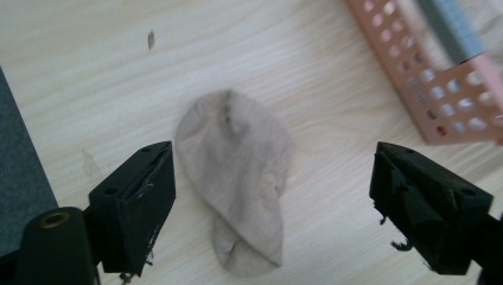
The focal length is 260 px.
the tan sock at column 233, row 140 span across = 7 centimeters.
